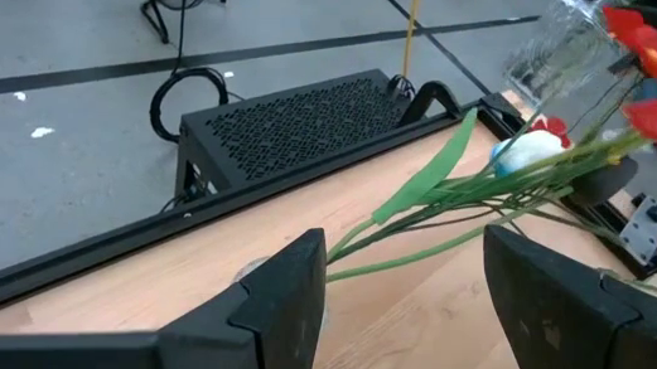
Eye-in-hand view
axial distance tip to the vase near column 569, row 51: 22.5 centimeters
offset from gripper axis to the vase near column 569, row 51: 14.6 centimeters right, 3.4 centimeters up
